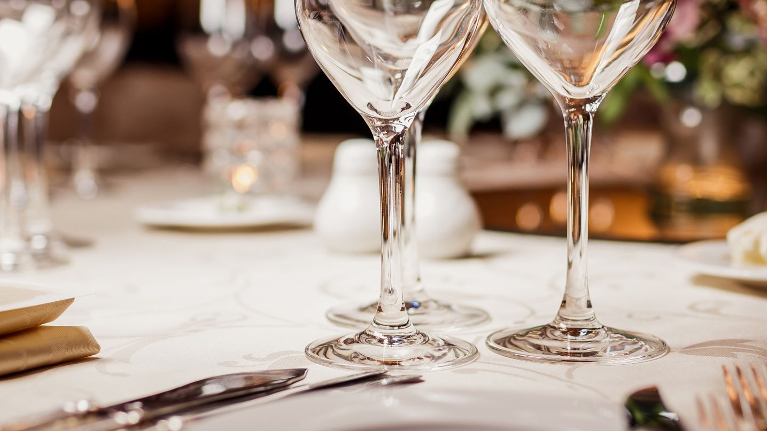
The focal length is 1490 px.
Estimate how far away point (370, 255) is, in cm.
82.8
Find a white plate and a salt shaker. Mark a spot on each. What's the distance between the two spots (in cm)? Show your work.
White plate: pixel (226, 216), depth ~ 90.0 cm
Salt shaker: pixel (443, 203), depth ~ 80.4 cm
Difference across the image ~ 12.2 cm
Depth difference = 90.0 - 80.4 = 9.6 cm
Straight-line distance = sqrt(difference across the image**2 + depth difference**2) = sqrt(12.2**2 + 9.6**2) = 15.5 cm
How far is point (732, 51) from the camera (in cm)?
93.6
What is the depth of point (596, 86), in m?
0.61
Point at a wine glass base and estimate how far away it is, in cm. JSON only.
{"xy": [576, 345], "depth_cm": 60.4}
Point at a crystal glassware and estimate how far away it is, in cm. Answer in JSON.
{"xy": [9, 17], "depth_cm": 79.9}
